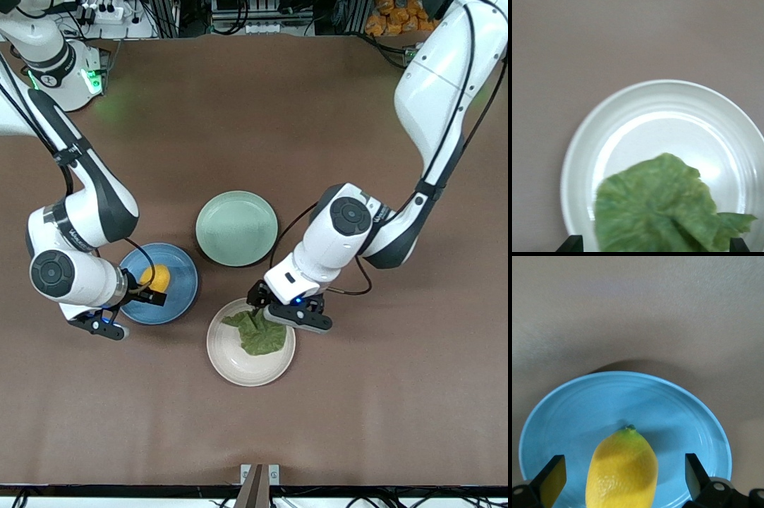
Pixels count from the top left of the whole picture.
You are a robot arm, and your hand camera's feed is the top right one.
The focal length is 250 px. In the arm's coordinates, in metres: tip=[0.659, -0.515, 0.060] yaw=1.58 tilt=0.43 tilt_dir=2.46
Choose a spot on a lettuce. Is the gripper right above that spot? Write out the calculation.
Lettuce: at (653, 220)
Spot straight below the gripper: (643, 242)
Error right in the picture ≈ 0.009 m
Error up in the picture ≈ 0.019 m
Picture right, in the arm's axes = (cos(yaw), sin(yaw)) = (cos(1.58), sin(1.58)) = (-0.009, 1.000)
Picture up, in the arm's axes = (-sin(yaw), cos(yaw)) = (-1.000, -0.009)
Move = error right × picture right + error up × picture up = 0.009 × (-0.009, 1.000) + 0.019 × (-1.000, -0.009) = (-0.019, 0.009) m
Target = tip + move = (0.659, -0.515) + (-0.019, 0.009) = (0.640, -0.506) m
Length of the move = √((-0.019)² + 0.009²) = 0.021 m
Lined up (within 0.02 m)? 0.021 ≥ 0.02, so no
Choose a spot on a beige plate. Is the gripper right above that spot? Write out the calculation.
Beige plate: at (658, 113)
Spot straight below the gripper: (643, 242)
Error right in the picture ≈ 0.014 m
Error up in the picture ≈ 0.120 m
Picture right, in the arm's axes = (cos(yaw), sin(yaw)) = (cos(1.58), sin(1.58)) = (-0.009, 1.000)
Picture up, in the arm's axes = (-sin(yaw), cos(yaw)) = (-1.000, -0.009)
Move = error right × picture right + error up × picture up = 0.014 × (-0.009, 1.000) + 0.120 × (-1.000, -0.009) = (-0.120, 0.013) m
Target = tip + move = (0.659, -0.515) + (-0.120, 0.013) = (0.539, -0.502) m
Length of the move = √((-0.120)² + 0.013²) = 0.121 m
Lined up (within 0.02 m)? 0.121 ≥ 0.02, so no
